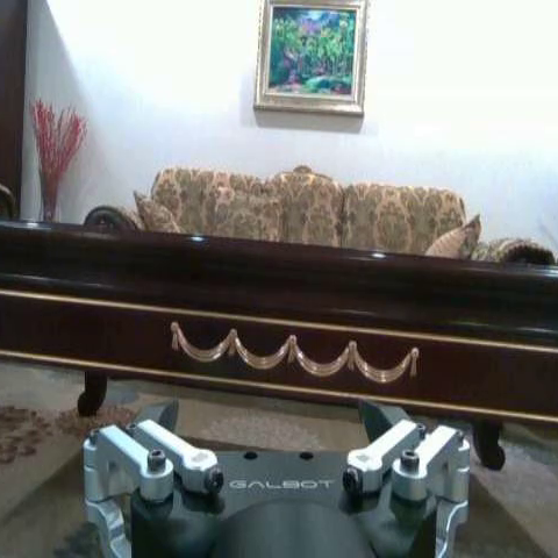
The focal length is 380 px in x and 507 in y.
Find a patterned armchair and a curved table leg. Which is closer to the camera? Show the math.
Patterned armchair: at (299, 206), depth ≈ 242.9 cm
Curved table leg: at (90, 401), depth ≈ 145.6 cm
Compare the depths: 145.6 < 242.9
Answer: curved table leg
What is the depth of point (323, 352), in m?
0.670
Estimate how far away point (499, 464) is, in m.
1.317
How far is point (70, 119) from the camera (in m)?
2.799
